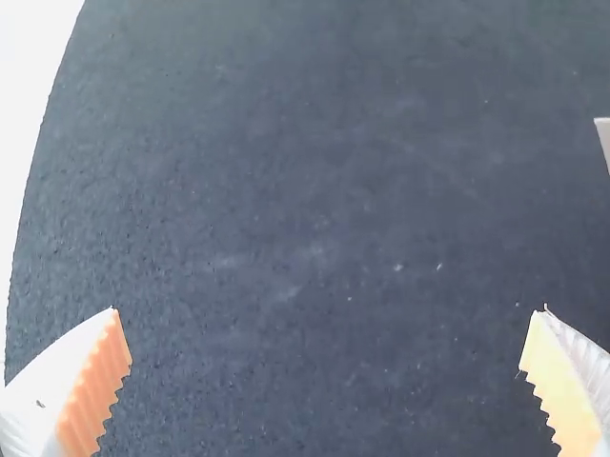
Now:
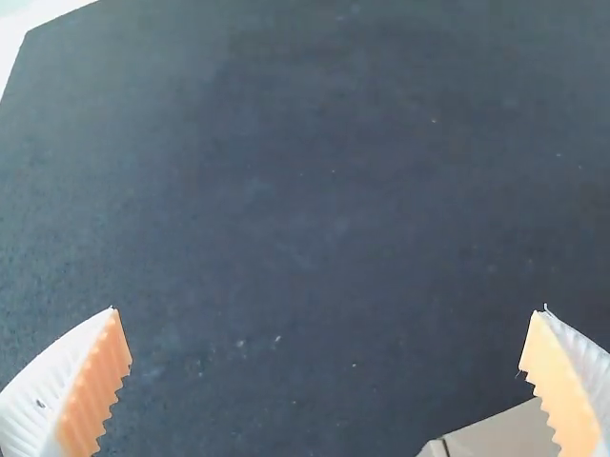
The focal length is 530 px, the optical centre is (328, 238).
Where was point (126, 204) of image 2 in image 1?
[254, 103]
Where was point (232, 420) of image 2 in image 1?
[380, 354]
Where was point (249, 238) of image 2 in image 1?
[403, 155]
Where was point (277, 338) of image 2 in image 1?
[435, 265]
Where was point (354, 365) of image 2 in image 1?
[513, 303]
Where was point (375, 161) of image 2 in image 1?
[526, 99]
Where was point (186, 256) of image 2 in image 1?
[330, 165]
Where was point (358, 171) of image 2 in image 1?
[512, 106]
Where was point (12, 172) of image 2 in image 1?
[106, 61]
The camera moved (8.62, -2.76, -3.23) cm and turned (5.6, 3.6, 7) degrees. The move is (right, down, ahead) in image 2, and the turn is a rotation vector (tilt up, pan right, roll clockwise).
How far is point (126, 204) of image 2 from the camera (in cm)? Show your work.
Match in image 1: (254, 103)
Lens distortion: too large to triangulate
Estimated depth ≈ 43.7 cm
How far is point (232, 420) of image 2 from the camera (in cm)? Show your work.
Match in image 1: (380, 354)
Lens distortion: too large to triangulate
Estimated depth ≈ 32.8 cm
